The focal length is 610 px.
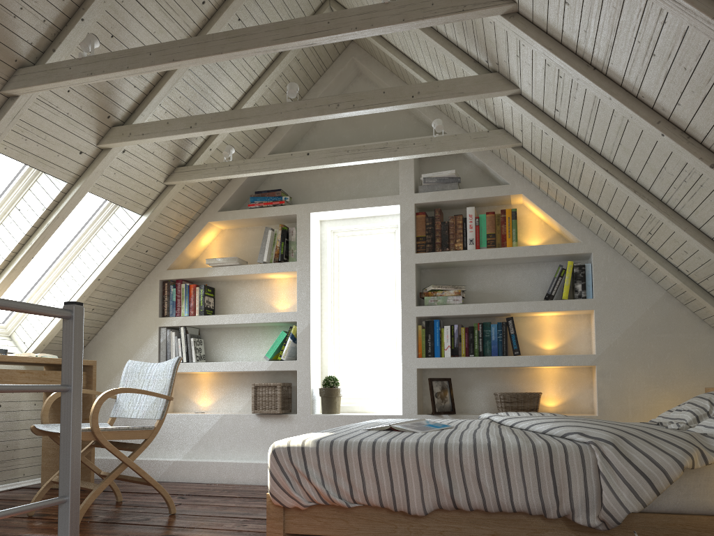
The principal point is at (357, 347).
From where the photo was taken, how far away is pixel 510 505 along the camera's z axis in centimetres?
180

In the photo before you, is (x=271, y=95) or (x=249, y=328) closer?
(x=271, y=95)

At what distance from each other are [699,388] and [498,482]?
2.14 metres

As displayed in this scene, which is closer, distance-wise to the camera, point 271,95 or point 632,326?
point 632,326

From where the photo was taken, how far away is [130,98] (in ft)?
10.2

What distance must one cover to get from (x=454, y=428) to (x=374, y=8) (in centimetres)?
153

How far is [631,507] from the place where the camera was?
163 cm

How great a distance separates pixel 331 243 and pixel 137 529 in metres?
2.32

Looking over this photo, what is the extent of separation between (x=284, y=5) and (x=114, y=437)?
247cm

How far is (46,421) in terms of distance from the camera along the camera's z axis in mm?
3113

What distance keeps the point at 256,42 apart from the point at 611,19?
1.24 metres

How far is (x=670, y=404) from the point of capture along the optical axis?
339cm

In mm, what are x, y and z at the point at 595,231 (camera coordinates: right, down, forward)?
(1360, -662, 3491)

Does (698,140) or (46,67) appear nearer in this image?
(698,140)

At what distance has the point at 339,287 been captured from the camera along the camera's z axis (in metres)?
4.28

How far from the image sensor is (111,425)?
335 centimetres

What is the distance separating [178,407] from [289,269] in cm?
133

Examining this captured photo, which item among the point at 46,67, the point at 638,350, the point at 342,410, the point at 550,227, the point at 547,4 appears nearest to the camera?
the point at 547,4

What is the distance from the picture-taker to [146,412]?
3.17 metres

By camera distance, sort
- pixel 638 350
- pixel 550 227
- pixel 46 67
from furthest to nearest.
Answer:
1. pixel 550 227
2. pixel 638 350
3. pixel 46 67

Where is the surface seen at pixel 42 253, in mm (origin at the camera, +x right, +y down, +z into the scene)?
(-1964, -586, 3825)

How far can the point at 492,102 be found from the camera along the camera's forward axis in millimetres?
2989

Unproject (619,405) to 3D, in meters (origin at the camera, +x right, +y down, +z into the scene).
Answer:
(1.48, 0.32, 3.46)
